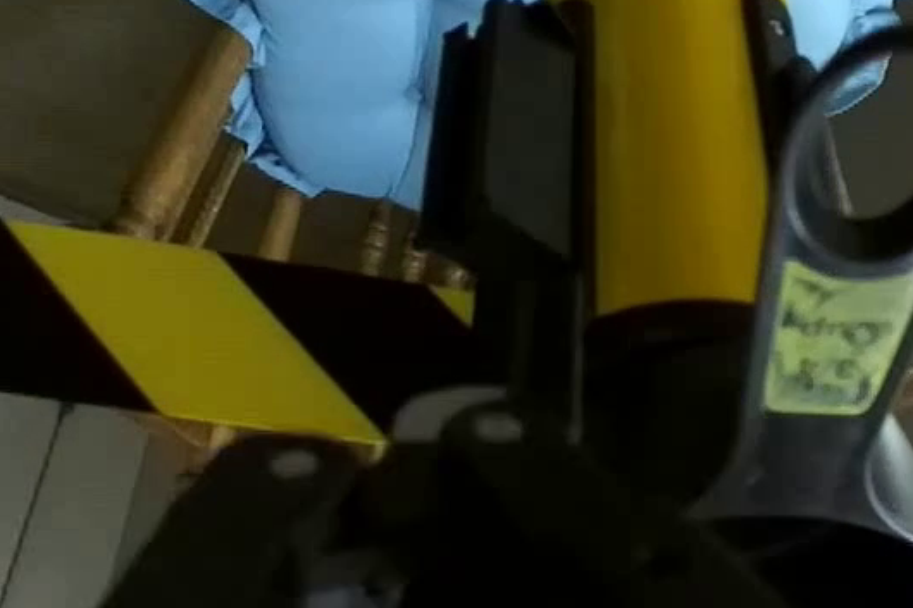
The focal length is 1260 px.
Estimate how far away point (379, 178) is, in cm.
103.8
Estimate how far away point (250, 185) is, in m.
1.088
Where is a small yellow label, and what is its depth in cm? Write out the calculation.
Location: (846, 312)
Edges: (774, 327), (897, 345)
Size in the image = √((897 − 774)² + (345 − 327)²) = 124 px
Real size ≈ 1.6 cm
Distance from the camera = focal length × real size ÷ size in the image = 1260 × 1.6 ÷ 124 = 16.3 cm
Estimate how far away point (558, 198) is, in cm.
23.1
